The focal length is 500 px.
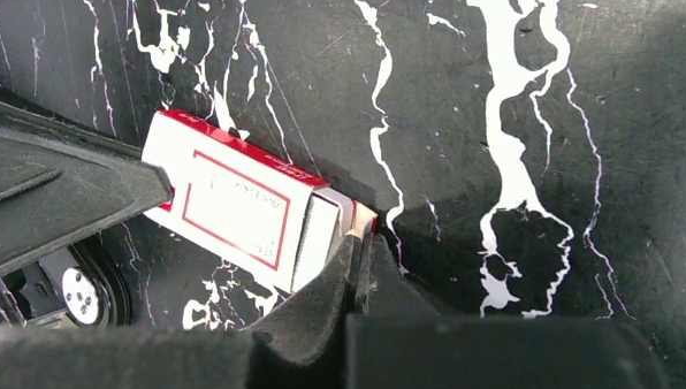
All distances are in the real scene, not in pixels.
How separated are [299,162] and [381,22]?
0.172 feet

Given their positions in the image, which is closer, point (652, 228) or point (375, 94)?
point (652, 228)

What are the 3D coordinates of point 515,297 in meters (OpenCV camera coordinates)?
(0.046, 0.028, 0.131)

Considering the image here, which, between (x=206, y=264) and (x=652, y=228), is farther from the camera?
(x=206, y=264)

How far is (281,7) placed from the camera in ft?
0.51

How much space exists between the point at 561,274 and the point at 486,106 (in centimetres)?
4.7

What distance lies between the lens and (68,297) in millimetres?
251

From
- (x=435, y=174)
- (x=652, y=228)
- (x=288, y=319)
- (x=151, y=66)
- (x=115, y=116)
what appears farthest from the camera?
(x=115, y=116)

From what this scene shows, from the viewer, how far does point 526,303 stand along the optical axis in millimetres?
129

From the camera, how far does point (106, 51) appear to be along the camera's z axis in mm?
210

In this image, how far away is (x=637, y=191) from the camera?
0.353ft

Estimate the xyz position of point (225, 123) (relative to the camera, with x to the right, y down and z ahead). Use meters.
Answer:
(-0.041, -0.025, 0.180)

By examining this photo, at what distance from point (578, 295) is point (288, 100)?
0.336ft

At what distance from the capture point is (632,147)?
106mm

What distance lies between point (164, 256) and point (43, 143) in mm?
68

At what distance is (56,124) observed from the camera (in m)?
0.18

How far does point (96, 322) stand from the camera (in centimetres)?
24.3

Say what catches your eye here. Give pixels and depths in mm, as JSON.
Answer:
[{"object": "box", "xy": [239, 210], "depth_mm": 166}]
